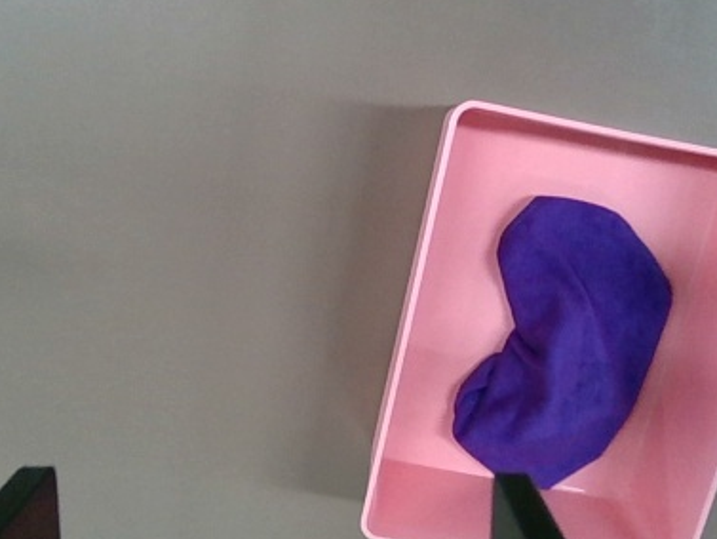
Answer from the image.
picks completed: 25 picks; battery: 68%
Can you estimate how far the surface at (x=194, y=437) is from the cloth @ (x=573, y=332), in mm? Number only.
324
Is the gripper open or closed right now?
Open
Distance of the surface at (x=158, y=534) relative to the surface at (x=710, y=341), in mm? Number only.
486
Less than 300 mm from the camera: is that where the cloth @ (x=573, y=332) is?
nope
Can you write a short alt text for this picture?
A crumpled purple cloth lies in a pink plastic bin on a grey surface.
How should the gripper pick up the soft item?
Pinch a fold and lift
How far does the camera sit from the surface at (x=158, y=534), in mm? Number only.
661
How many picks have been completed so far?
25 picks
